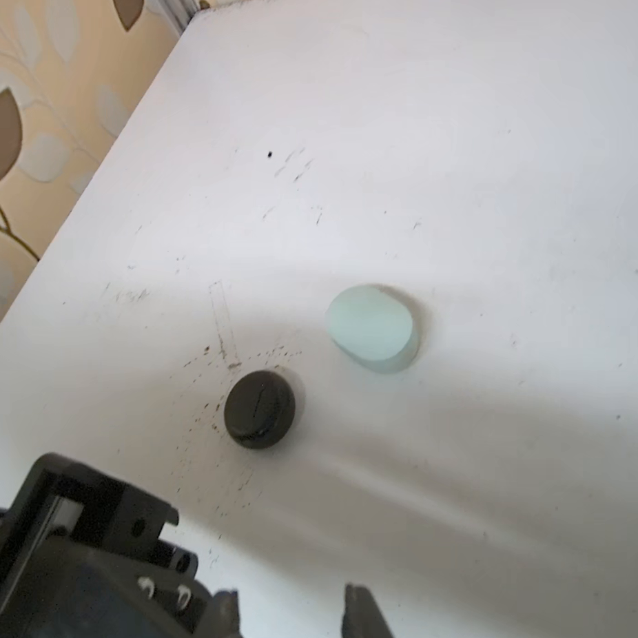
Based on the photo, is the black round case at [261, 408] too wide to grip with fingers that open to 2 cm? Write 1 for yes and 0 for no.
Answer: 1
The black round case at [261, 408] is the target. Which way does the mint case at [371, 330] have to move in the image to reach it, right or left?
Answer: left
